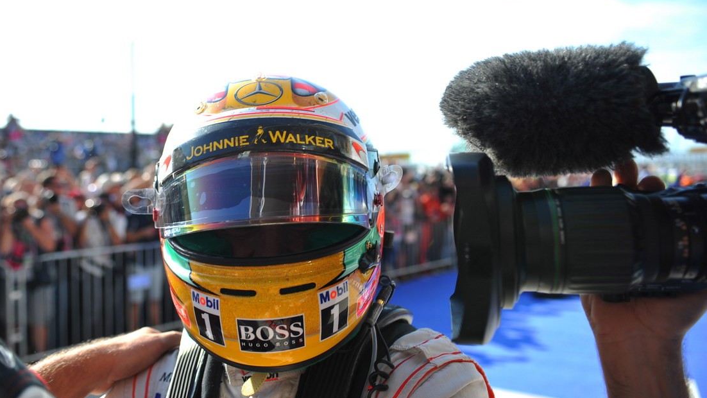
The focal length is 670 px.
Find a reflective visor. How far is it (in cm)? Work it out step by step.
Position in the image: (264, 192)
Endpoints: (157, 202), (367, 186)
Size in the image = √((367 - 157)² + (202 - 186)²) = 211 px
Actual size ≈ 23.6 cm
Depth = focal length × actual size / size in the image = 670 × 23.6 / 211 = 74.9 cm
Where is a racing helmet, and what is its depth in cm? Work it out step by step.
Position in the image: (269, 223)
Endpoints: (266, 77), (273, 371)
Size in the image = √((273 - 266)² + (371 - 77)²) = 294 px
Actual size ≈ 32.9 cm
Depth = focal length × actual size / size in the image = 670 × 32.9 / 294 = 75.0 cm
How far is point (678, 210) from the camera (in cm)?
57.0
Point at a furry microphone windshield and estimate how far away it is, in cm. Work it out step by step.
Position in the image: (556, 110)
Endpoints: (442, 113), (651, 108)
Size in the image = √((651 - 442)² + (113 - 108)²) = 209 px
Actual size ≈ 18.4 cm
Depth = focal length × actual size / size in the image = 670 × 18.4 / 209 = 59.0 cm
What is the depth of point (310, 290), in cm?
71.1
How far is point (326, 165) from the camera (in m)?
0.77
